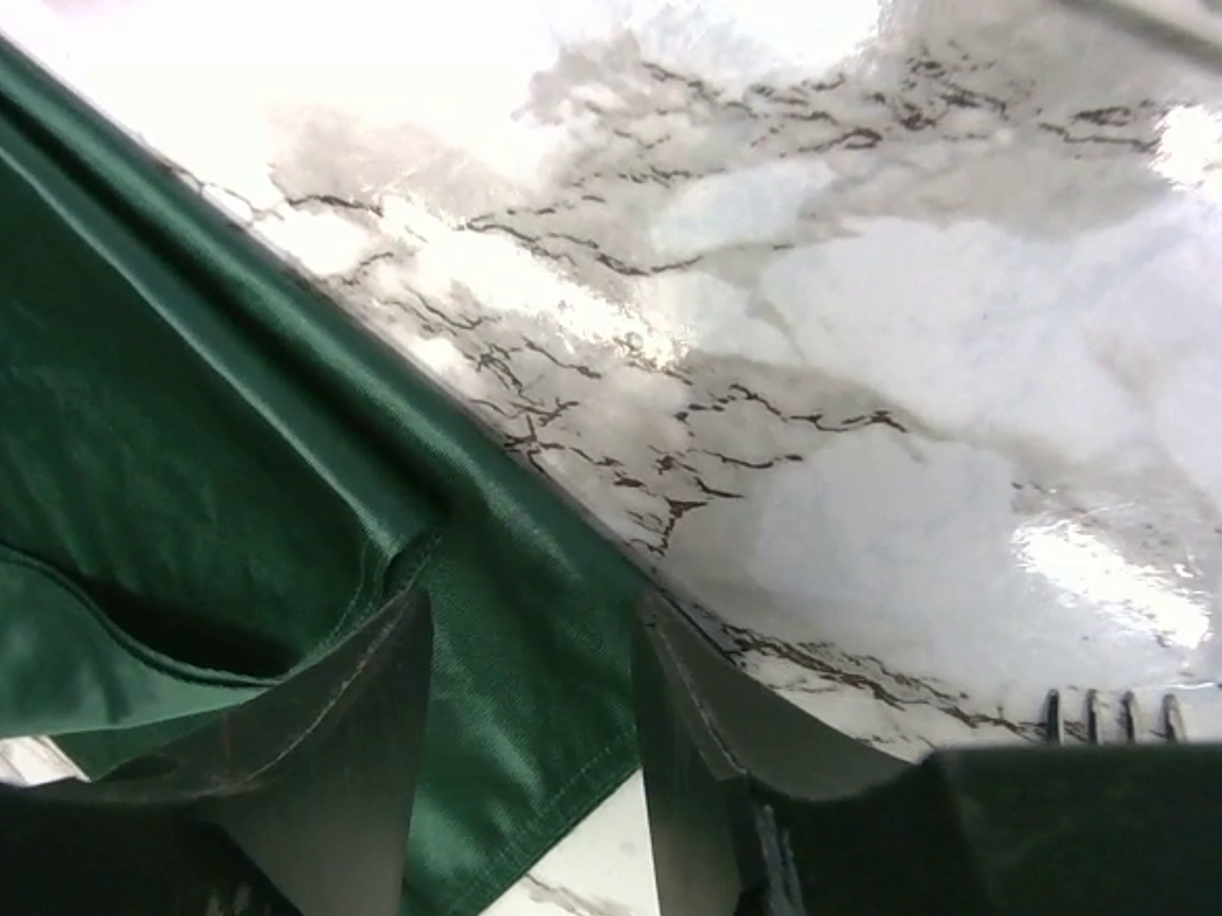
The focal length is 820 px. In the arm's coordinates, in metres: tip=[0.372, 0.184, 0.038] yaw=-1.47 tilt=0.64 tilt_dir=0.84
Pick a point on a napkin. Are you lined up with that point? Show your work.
Napkin: pixel (142, 417)
Spot straight below the gripper: (567, 573)
Error right in the image ~ -0.122 m
Error up in the image ~ 0.016 m
Image right, in the arm's axes = (cos(yaw), sin(yaw)) = (cos(-1.47), sin(-1.47)) = (0.101, -0.995)
Image up, in the arm's axes = (-sin(yaw), cos(yaw)) = (0.995, 0.101)
Move = error right * image right + error up * image up = -0.122 * (0.101, -0.995) + 0.016 * (0.995, 0.101) = (0.004, 0.123) m
Target = tip + move = (0.372, 0.184) + (0.004, 0.123) = (0.376, 0.307) m
Distance to move = sqrt(0.004**2 + 0.123**2) = 0.123 m
Lined up (within 0.02 m)? 0.123 >= 0.02, so no
